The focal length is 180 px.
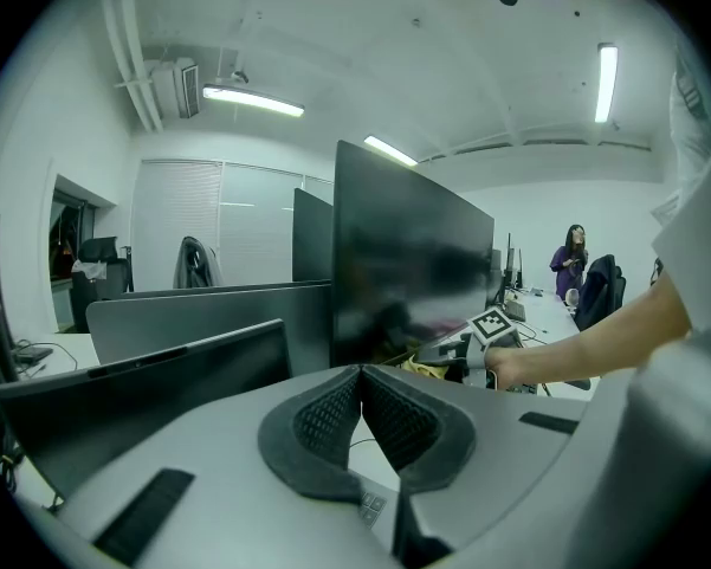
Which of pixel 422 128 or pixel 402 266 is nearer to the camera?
pixel 402 266

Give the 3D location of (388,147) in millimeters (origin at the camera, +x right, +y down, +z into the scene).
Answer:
(524, -2156, 2357)

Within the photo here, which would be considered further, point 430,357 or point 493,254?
point 493,254

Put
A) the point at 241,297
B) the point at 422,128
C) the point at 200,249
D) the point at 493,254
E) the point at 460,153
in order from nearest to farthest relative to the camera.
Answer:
the point at 241,297
the point at 200,249
the point at 493,254
the point at 422,128
the point at 460,153

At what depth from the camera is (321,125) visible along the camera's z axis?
243.5 cm

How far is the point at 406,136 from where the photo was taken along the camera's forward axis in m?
2.96

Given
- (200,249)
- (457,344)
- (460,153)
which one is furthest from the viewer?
(460,153)

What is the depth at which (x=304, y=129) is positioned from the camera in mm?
2301

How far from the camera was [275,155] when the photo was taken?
2.15 m

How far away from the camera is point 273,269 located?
2.47 meters

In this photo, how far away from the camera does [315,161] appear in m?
2.54

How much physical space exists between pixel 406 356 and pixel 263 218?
2.60 m

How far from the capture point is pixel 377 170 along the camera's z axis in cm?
24.0

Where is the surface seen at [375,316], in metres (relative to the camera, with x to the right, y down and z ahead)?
(0.033, 0.052, 0.286)

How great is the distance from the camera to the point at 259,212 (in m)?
2.21

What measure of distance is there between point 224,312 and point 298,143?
3.17 meters

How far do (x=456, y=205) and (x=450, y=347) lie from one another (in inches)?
12.61

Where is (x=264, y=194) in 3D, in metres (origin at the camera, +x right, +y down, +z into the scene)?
(-1.290, -1.273, 2.198)

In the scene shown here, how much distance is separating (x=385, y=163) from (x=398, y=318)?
263 mm

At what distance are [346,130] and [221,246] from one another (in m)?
2.97

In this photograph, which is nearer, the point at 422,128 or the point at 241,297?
the point at 241,297

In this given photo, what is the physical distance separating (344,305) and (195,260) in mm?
1070

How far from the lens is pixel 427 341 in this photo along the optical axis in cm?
39.0
